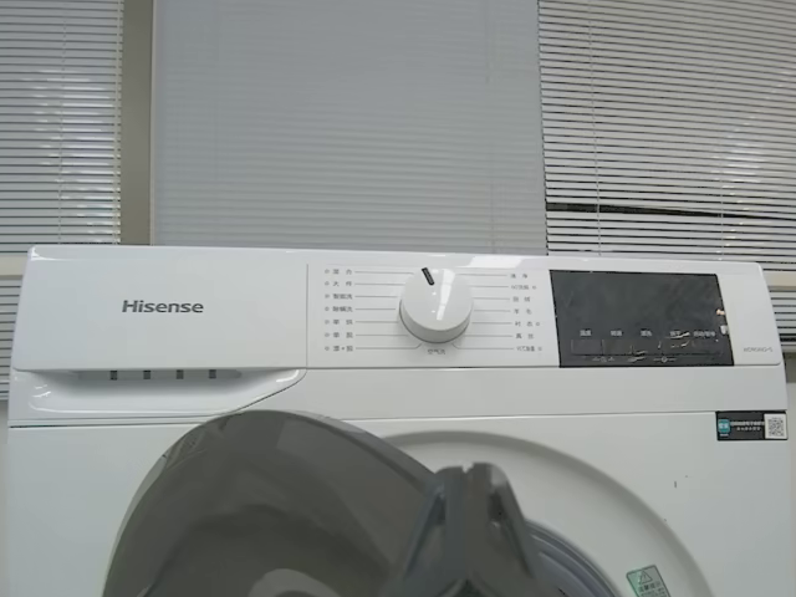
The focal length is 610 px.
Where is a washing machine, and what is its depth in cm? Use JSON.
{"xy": [598, 368], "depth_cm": 45.3}
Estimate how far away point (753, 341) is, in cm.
47.9
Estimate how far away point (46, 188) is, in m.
1.012
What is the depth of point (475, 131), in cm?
115.4
